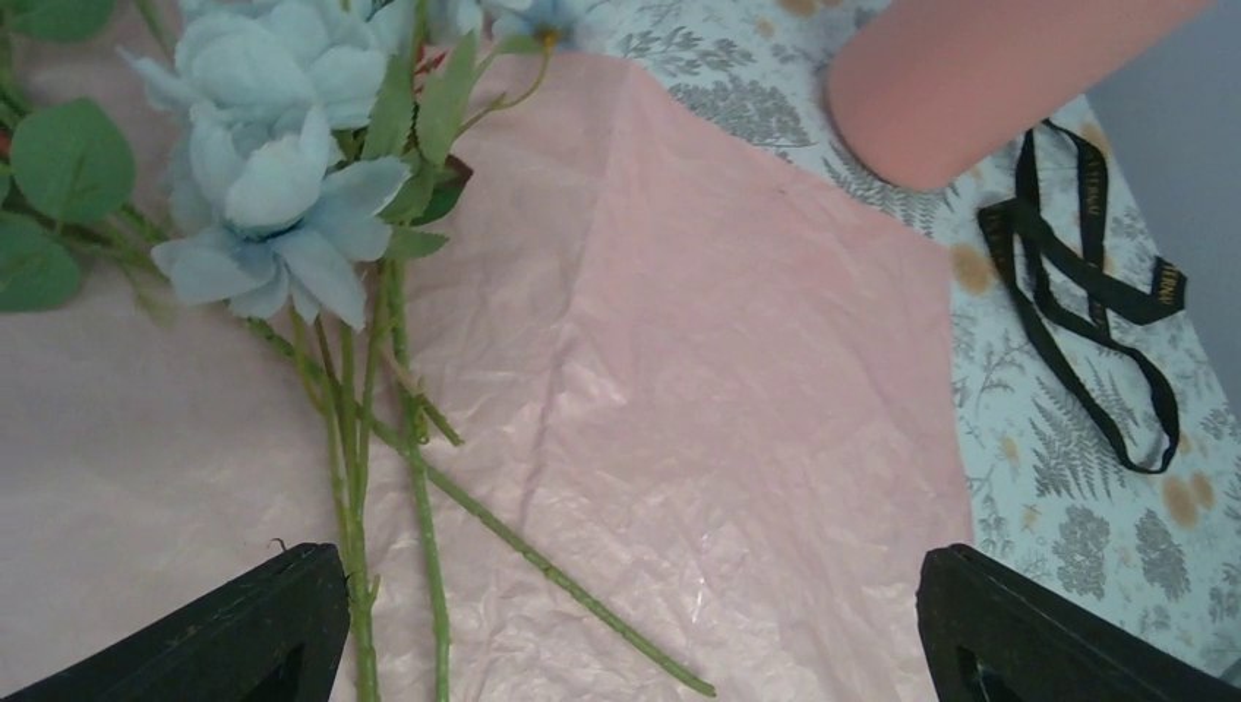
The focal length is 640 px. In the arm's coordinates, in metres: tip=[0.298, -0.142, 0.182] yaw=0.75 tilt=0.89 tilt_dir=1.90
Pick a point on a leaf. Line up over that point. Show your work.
Leaf: pixel (70, 154)
Spot straight below the gripper: (438, 580)
Gap right in the picture ≈ -0.135 m
Gap up in the picture ≈ 0.130 m
Picture right, in the arm's axes = (cos(yaw), sin(yaw)) = (cos(0.75), sin(0.75)) = (0.732, 0.682)
Picture up, in the arm's axes = (-sin(yaw), cos(yaw)) = (-0.682, 0.732)
Move = gap right × picture right + gap up × picture up = -0.135 × (0.732, 0.682) + 0.130 × (-0.682, 0.732) = (-0.187, 0.003) m
New position = tip + move = (0.298, -0.142) + (-0.187, 0.003) = (0.111, -0.139) m
Distance to move = √((-0.187)² + 0.003²) = 0.187 m
Already lined up (within 0.02 m)? 0.187 ≥ 0.02, so no
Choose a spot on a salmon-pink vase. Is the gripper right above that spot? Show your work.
Salmon-pink vase: pixel (959, 69)
Spot straight below the gripper: (438, 580)
Gap right in the picture ≈ 0.249 m
Gap up in the picture ≈ 0.271 m
Picture right, in the arm's axes = (cos(yaw), sin(yaw)) = (cos(0.75), sin(0.75)) = (0.732, 0.682)
Picture up, in the arm's axes = (-sin(yaw), cos(yaw)) = (-0.682, 0.732)
Move = gap right × picture right + gap up × picture up = 0.249 × (0.732, 0.682) + 0.271 × (-0.682, 0.732) = (-0.003, 0.368) m
New position = tip + move = (0.298, -0.142) + (-0.003, 0.368) = (0.295, 0.226) m
Distance to move = √((-0.003)² + 0.368²) = 0.368 m
Lined up (within 0.02 m)? 0.368 ≥ 0.02, so no
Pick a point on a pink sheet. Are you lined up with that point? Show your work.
Pink sheet: pixel (682, 332)
Spot straight below the gripper: (438, 580)
Gap right in the picture ≈ 0.113 m
Gap up in the picture ≈ 0.120 m
Picture right, in the arm's axes = (cos(yaw), sin(yaw)) = (cos(0.75), sin(0.75)) = (0.732, 0.682)
Picture up, in the arm's axes = (-sin(yaw), cos(yaw)) = (-0.682, 0.732)
Move = gap right × picture right + gap up × picture up = 0.113 × (0.732, 0.682) + 0.120 × (-0.682, 0.732) = (0.001, 0.165) m
New position = tip + move = (0.298, -0.142) + (0.001, 0.165) = (0.299, 0.023) m
Distance to move = √(0.001² + 0.165²) = 0.165 m
Lined up (within 0.02 m)? 0.165 ≥ 0.02, so no
